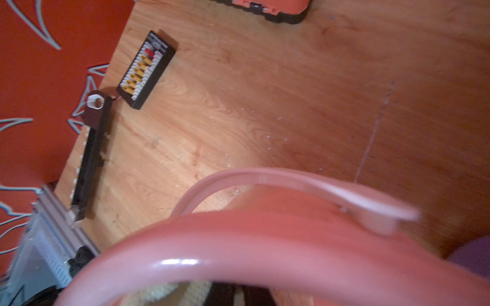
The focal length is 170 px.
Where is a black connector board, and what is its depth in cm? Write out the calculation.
Position in the image: (155, 53)
Endpoints: (126, 101), (163, 40)
Size in pixels = sqrt((163 - 126)^2 + (101 - 40)^2) = 71 px
Real size: about 14.5 cm
Distance from the camera = focal length * real size / size in pixels = 170 * 14.5 / 71 = 34.7 cm
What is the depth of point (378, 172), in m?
0.227
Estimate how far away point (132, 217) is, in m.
0.363
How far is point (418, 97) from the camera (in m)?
0.219
